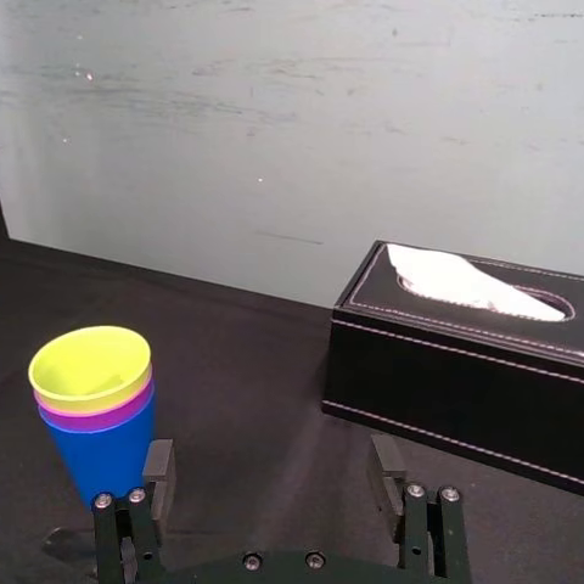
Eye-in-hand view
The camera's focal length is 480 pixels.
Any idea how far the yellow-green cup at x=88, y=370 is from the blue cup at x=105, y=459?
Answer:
~5.7 cm
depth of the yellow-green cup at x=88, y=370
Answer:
~28.9 cm
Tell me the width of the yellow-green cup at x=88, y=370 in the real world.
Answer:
~6.2 cm
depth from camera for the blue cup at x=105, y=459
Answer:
~25.7 cm
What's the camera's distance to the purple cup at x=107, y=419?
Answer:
~24.2 cm
